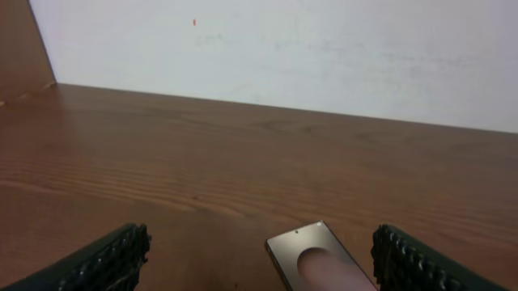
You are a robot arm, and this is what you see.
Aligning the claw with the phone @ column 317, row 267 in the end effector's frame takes 6 cm to the right and 15 cm down.
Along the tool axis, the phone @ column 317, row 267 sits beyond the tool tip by 11 cm.
